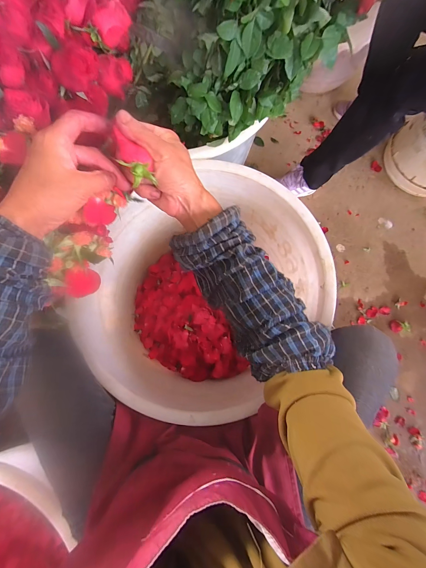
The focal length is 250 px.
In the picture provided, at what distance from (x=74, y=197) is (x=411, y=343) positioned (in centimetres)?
107.2

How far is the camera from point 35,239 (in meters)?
0.231

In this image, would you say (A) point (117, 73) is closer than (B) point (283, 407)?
No

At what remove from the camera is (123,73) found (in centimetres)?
32.5

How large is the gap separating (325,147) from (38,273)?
2.639ft

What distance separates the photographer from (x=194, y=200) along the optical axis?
27.8 cm

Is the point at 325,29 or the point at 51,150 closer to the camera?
the point at 51,150

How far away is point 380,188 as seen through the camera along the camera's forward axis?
977 mm

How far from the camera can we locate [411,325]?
869 millimetres

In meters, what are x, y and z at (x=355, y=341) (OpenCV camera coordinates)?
(0.239, 0.096, 0.419)

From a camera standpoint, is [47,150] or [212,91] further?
[212,91]

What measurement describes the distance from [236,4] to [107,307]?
65.6 cm

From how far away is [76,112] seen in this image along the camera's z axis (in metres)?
0.243

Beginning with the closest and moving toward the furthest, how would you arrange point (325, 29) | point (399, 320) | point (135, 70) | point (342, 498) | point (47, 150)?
point (342, 498)
point (47, 150)
point (325, 29)
point (135, 70)
point (399, 320)

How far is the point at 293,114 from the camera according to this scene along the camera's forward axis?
1056mm

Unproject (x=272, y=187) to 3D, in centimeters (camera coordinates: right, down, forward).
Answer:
(13.3, -21.4, 55.6)

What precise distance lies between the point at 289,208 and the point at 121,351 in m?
0.514

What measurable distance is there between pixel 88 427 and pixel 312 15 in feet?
2.639

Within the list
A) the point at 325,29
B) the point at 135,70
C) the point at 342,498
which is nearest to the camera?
the point at 342,498

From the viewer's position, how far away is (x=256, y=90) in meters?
0.524

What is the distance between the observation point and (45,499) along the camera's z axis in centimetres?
44.8

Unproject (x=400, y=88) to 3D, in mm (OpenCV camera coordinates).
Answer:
(374, -388, 498)

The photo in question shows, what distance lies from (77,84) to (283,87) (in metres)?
0.448
